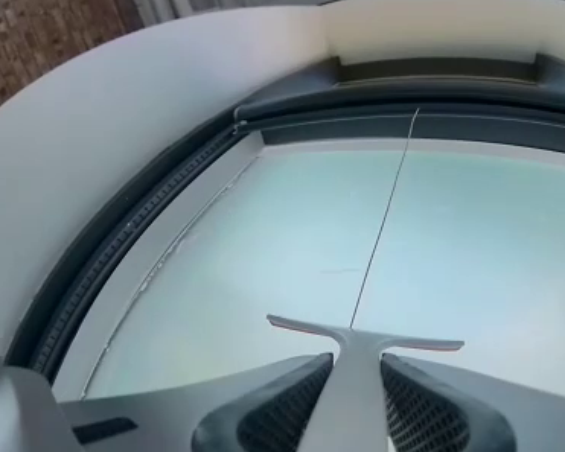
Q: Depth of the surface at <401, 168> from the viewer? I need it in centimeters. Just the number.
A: 33.8
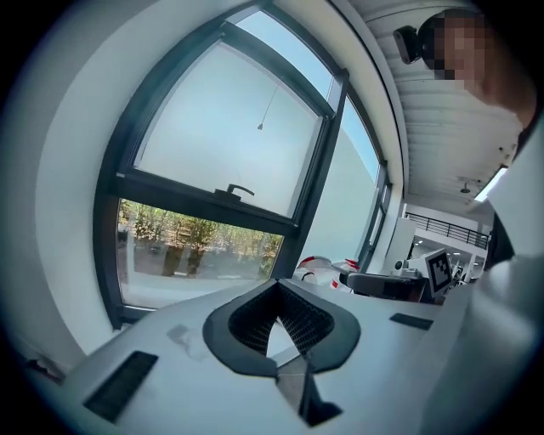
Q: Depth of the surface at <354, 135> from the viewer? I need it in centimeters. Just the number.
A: 114.0
